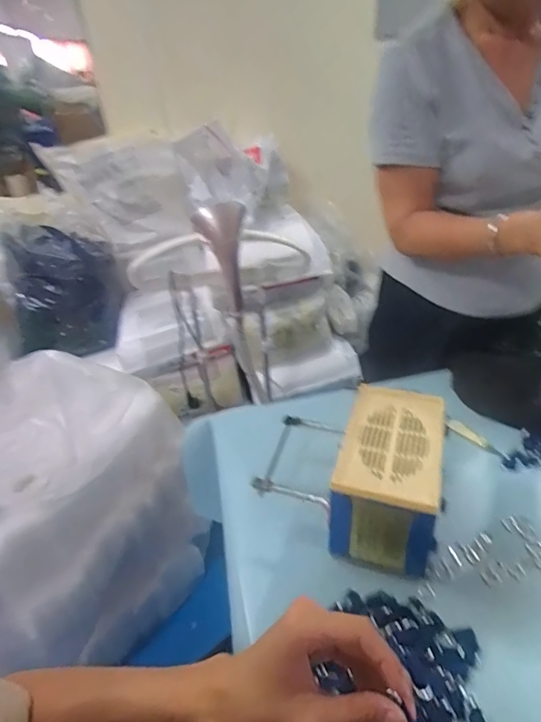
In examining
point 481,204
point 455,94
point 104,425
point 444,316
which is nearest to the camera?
point 455,94

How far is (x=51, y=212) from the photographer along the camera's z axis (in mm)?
1506

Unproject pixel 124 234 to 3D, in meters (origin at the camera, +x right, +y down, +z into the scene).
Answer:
(-0.506, -0.445, 1.591)

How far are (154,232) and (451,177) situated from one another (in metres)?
1.134

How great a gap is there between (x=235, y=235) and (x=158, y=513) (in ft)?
2.279

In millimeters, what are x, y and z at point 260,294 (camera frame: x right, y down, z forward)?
(-29, -212, 1417)

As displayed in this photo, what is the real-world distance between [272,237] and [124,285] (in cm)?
60.6

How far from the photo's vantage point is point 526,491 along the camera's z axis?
590 millimetres

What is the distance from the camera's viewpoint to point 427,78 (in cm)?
61.5

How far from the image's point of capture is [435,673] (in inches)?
16.67

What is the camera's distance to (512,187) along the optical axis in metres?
0.636

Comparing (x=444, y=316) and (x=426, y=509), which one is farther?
(x=444, y=316)

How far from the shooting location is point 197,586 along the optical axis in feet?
4.243

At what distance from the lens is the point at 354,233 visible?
1.641 metres

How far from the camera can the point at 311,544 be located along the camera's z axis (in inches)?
21.53

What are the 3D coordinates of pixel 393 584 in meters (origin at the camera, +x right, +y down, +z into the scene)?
(0.135, 0.242, 0.493)

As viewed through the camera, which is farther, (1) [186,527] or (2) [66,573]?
(1) [186,527]

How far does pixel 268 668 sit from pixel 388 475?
22.2 cm

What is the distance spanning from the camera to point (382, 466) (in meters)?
0.496

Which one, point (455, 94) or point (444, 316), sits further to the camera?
point (444, 316)

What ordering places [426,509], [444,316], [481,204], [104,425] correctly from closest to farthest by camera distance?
[426,509] → [481,204] → [444,316] → [104,425]

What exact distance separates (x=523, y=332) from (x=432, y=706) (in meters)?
0.571

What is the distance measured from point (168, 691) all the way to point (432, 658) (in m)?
0.244
